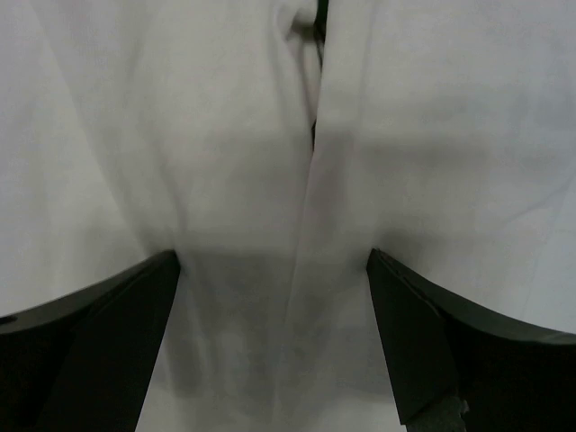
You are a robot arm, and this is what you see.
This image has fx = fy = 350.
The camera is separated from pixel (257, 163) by 139mm.
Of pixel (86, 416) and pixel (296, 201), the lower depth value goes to pixel (86, 416).
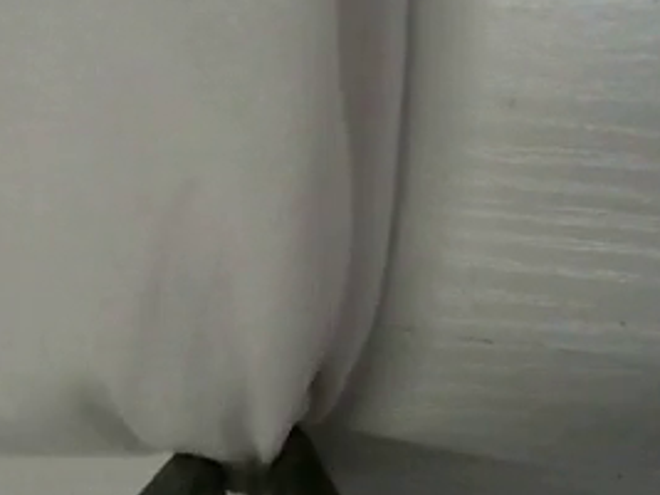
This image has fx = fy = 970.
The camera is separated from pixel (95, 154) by 146mm.
